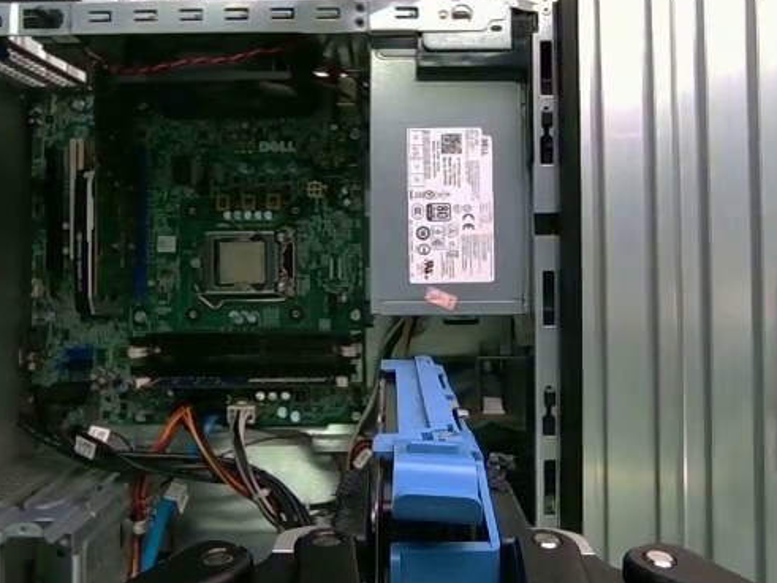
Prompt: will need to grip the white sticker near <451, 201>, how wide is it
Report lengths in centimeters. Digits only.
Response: 4.2

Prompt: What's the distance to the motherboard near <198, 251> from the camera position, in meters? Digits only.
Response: 0.452

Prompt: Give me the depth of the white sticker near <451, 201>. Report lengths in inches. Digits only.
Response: 12.3

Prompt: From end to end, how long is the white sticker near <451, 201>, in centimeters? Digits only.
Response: 7.7

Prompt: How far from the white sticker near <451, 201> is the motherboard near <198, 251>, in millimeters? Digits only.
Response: 220

